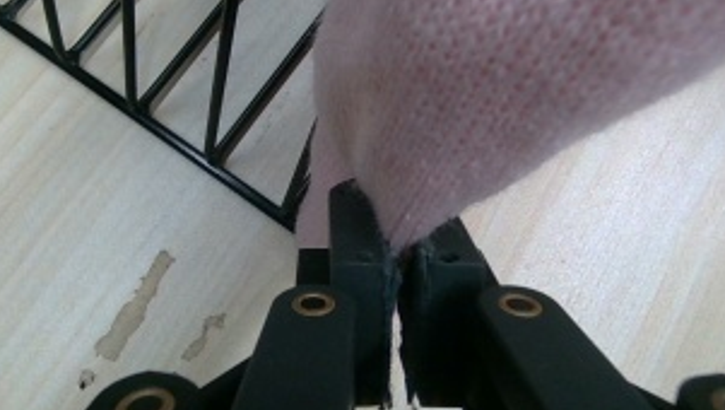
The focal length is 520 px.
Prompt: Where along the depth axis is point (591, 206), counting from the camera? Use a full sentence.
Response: The camera sees point (591, 206) at a depth of 18.6 cm.

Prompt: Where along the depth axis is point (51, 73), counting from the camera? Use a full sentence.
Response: The camera sees point (51, 73) at a depth of 18.1 cm.

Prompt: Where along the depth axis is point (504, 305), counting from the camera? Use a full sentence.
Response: The camera sees point (504, 305) at a depth of 7.5 cm.

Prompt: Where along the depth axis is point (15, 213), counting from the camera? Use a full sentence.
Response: The camera sees point (15, 213) at a depth of 17.3 cm.

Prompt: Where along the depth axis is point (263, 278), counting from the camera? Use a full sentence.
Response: The camera sees point (263, 278) at a depth of 17.5 cm.

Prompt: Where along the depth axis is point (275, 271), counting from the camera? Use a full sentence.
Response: The camera sees point (275, 271) at a depth of 17.5 cm.

